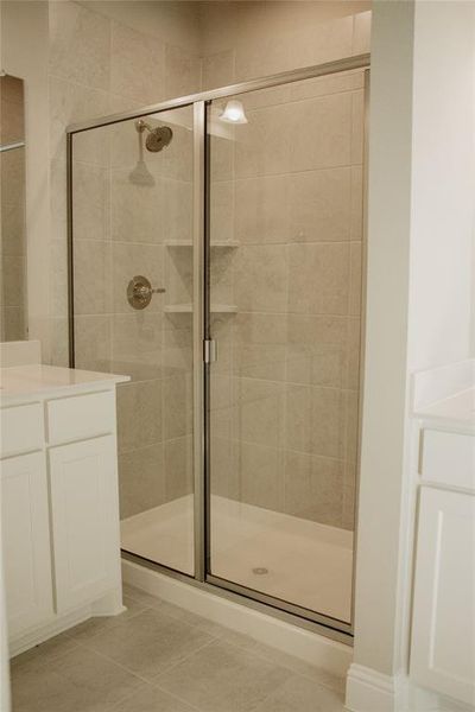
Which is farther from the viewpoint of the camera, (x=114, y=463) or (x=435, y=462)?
(x=114, y=463)

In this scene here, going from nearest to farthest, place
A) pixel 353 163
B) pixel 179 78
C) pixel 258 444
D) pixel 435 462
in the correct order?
pixel 435 462 < pixel 353 163 < pixel 258 444 < pixel 179 78

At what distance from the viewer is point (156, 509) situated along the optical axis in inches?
110

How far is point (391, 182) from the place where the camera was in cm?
168

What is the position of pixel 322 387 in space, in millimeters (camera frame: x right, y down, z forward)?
(331, 123, 2494)

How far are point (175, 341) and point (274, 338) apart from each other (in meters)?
0.40

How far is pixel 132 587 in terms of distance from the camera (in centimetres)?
255

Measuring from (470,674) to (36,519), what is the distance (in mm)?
1324

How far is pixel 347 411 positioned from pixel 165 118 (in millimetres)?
1306

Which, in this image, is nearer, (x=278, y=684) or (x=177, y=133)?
(x=278, y=684)

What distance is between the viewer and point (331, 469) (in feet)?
8.23

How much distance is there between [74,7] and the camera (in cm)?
268

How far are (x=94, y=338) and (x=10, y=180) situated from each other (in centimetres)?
72

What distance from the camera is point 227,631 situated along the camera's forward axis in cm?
224

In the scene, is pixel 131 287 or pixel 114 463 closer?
pixel 114 463

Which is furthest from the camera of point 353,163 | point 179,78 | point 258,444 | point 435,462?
point 179,78

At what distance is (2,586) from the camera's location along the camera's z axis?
4.53 feet

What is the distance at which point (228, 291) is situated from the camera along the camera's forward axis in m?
2.49

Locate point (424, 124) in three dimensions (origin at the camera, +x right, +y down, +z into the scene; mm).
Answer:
(495, -614, 1694)

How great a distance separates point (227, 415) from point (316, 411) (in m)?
0.36

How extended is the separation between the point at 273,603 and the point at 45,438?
0.98 meters

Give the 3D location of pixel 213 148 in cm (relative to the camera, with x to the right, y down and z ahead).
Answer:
(-9, -77, 238)

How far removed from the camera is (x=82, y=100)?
2.76 metres
